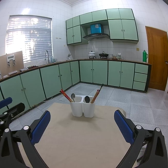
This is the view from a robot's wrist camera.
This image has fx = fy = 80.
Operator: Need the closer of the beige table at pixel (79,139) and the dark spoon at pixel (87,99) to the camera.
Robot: the beige table
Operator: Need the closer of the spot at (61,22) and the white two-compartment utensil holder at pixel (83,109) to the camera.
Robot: the white two-compartment utensil holder at pixel (83,109)
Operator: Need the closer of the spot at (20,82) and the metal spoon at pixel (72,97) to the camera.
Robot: the metal spoon at pixel (72,97)
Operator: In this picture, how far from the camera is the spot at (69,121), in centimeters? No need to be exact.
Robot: 44 centimeters
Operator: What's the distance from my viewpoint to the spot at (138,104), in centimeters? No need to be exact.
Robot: 127 centimeters
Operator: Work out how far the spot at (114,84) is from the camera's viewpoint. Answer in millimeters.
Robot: 2105 millimeters
